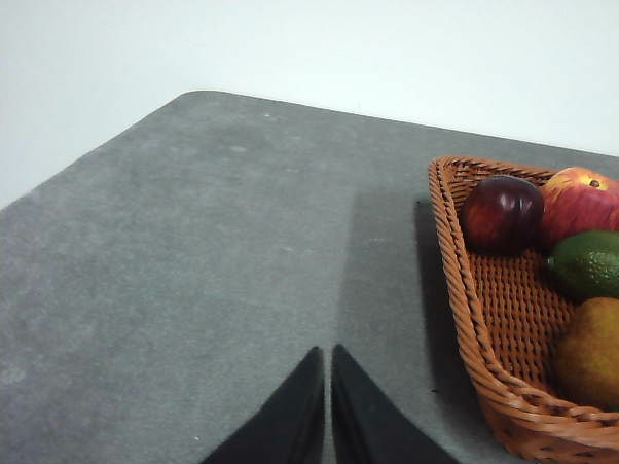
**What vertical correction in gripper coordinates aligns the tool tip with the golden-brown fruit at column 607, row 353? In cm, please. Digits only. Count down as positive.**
6.6

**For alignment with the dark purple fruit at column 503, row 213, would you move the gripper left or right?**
right

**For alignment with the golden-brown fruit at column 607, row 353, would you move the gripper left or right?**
right

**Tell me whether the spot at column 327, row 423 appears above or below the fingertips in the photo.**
below

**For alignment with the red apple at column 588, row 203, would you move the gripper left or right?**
right

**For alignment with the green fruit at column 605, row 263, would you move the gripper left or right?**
right

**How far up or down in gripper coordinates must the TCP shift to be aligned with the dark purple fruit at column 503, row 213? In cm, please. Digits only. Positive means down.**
2.9

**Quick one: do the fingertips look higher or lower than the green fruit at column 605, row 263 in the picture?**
lower

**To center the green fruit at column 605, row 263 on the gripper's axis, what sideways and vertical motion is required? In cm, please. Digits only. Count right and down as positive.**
(18.6, 5.1)

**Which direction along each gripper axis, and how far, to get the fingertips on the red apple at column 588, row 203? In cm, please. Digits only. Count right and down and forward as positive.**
(19.5, 2.1, 23.8)

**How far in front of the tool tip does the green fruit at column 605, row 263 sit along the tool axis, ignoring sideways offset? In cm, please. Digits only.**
18.9

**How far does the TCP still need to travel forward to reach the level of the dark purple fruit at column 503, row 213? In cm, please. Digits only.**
23.7

